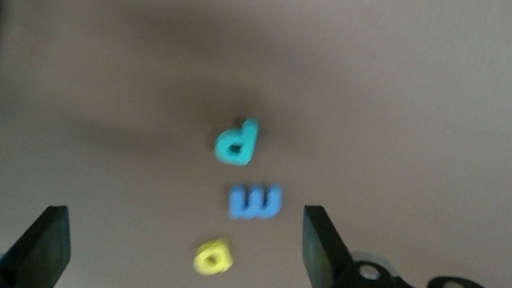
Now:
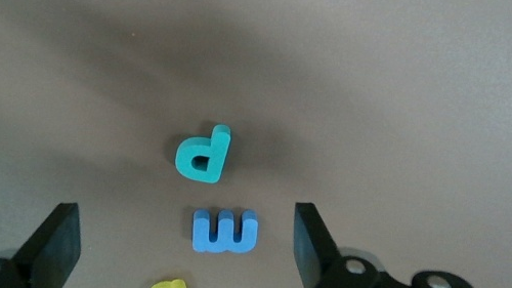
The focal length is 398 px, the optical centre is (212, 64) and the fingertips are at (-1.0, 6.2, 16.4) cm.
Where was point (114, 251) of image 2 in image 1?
[167, 220]
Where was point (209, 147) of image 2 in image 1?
[241, 137]
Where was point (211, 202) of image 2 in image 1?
[243, 179]
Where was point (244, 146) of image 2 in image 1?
[268, 133]
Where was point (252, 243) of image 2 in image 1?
[275, 210]
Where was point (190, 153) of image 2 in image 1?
[226, 143]
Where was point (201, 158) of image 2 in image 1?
[235, 146]
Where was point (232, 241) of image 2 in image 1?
[260, 209]
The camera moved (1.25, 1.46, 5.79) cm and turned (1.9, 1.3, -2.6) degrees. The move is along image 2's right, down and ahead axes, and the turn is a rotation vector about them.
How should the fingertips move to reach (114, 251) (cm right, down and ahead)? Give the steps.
Same point in image 1: (167, 220)
Lens distortion: small
With the camera's turn undone = (167, 220) rotated by (-1.9, -1.3, 2.6) degrees = (150, 233)
Shift in x = 150 - 114 = 36 px
Pixels from centre = 150 - 212 = -62 px
Depth = (focal length * move right - pixels from centre * move ahead) / shift = (398 * 1.25 - (-62) * 5.79) / 36 = (497.5 - (-358.98)) / 36 = 856.48 / 36 = 23.8 cm
Right of the camera = (x - centre x) * depth / focal length = (114 - 212) * 23.8 / 398 = -5.9 cm
Down from the camera = (y - centre y) * depth / focal length = (251 - 64) * 23.8 / 398 = 11.2 cm
Offset = (right, down, depth) - fingertips = (-5.9, 11.2, 23.8) - (-1.0, 6.2, 16.4) = (-4.9, 5.0, 7.4) cm
Between the fingers? no
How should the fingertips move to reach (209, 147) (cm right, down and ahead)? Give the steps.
Same point in image 1: (241, 137)
Lens distortion: small
With the camera's turn undone = (241, 137) rotated by (-1.9, -1.3, 2.6) degrees = (228, 152)
Shift in x = 228 - 209 = 19 px
Pixels from centre = 228 - 212 = 16 px
Depth = (focal length * move right - pixels from centre * move ahead) / shift = (398 * 1.25 - 16 * 5.79) / 19 = (497.5 - 92.64) / 19 = 404.86 / 19 = 21.3 cm
Right of the camera = (x - centre x) * depth / focal length = (209 - 212) * 21.3 / 398 = -0.2 cm
Down from the camera = (y - centre y) * depth / focal length = (147 - 64) * 21.3 / 398 = 4.4 cm
Offset = (right, down, depth) - fingertips = (-0.2, 4.4, 21.3) - (-1.0, 6.2, 16.4) = (0.8, -1.8, 4.9) cm
Between the fingers? no
